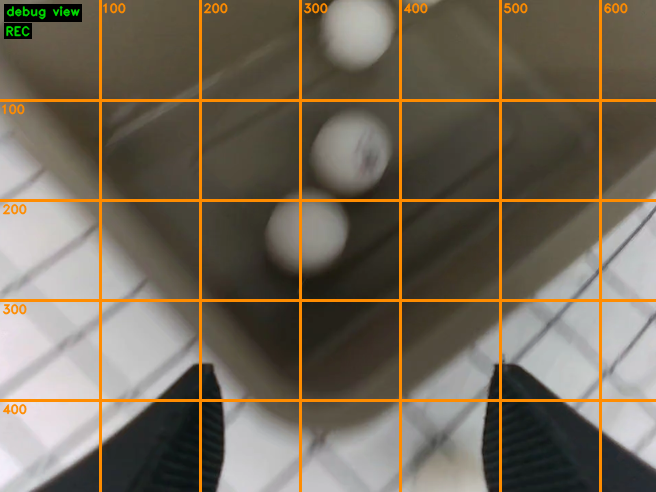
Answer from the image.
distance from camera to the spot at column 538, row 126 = 384 millimeters
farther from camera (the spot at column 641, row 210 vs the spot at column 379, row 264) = The spot at column 641, row 210
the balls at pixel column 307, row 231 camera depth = 307 millimeters
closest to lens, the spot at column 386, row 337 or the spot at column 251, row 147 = The spot at column 386, row 337
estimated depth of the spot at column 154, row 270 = 215 millimeters
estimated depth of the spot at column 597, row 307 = 340 millimeters
